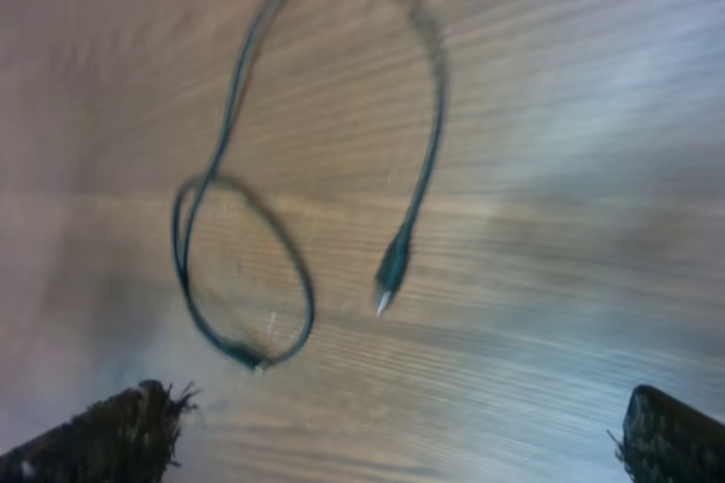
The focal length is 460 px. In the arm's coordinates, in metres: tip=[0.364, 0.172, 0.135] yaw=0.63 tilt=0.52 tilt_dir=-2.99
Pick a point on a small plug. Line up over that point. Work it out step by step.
Small plug: pixel (392, 268)
Going straight down, the gripper lands at: (541, 260)
Offset right in the picture ≈ -0.082 m
Offset up in the picture ≈ -0.014 m
Picture right, in the arm's axes = (cos(yaw), sin(yaw)) = (cos(0.63), sin(0.63)) = (0.808, 0.589)
Picture up, in the arm's axes = (-sin(yaw), cos(yaw)) = (-0.589, 0.808)
Move = offset right × picture right + offset up × picture up = -0.082 × (0.808, 0.589) + (-0.014) × (-0.589, 0.808) = (-0.058, -0.060) m
Target = tip + move = (0.364, 0.172) + (-0.058, -0.060) = (0.306, 0.112) m
Length of the move = √((-0.058)² + (-0.060)²) = 0.083 m
Already lined up (within 0.02 m)? 0.083 ≥ 0.02, so no
